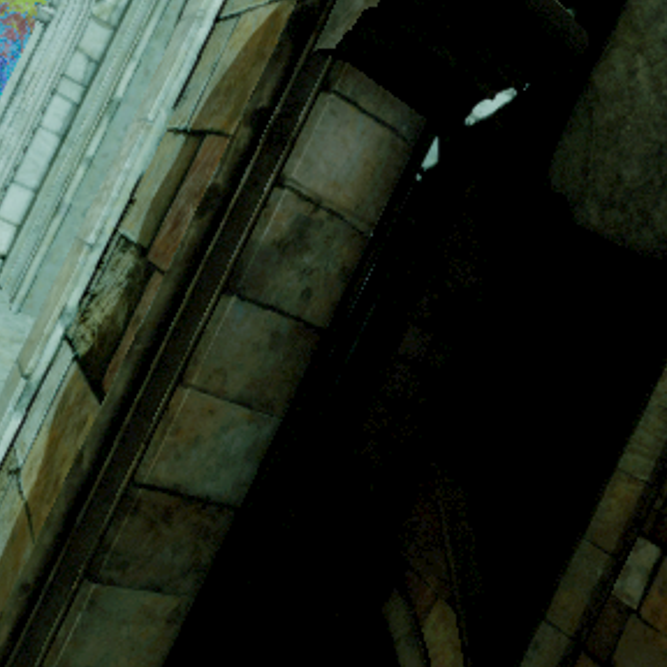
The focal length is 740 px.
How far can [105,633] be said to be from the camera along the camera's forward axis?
3177 mm

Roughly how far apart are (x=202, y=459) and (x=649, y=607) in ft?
18.6

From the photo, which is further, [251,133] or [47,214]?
[47,214]

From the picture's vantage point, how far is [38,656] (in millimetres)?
3191

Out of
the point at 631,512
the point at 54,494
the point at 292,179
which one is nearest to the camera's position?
the point at 292,179

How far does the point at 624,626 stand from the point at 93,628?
5.77 meters

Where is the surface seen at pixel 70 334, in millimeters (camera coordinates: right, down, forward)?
(-1420, 9, 4358)

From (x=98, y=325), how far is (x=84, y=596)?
1.40 meters

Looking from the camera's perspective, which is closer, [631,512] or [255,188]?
[255,188]

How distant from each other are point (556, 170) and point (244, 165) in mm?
6245

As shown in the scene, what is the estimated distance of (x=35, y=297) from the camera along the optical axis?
769 centimetres

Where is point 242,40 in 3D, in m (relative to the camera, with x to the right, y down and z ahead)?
(-0.43, -1.46, 3.80)

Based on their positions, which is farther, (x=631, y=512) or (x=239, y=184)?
(x=631, y=512)

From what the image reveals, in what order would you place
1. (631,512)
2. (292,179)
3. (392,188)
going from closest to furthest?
1. (292,179)
2. (392,188)
3. (631,512)

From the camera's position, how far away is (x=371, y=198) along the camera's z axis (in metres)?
3.17

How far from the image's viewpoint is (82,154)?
7576mm

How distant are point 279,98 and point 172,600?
7.08ft

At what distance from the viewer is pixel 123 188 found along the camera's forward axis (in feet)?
14.3

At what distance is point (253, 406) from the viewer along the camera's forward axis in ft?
10.5

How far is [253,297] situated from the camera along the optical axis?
3.07 m

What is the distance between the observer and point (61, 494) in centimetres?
316

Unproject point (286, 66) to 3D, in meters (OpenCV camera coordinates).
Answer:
(-0.17, -1.08, 3.05)

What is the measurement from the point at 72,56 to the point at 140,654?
6219mm
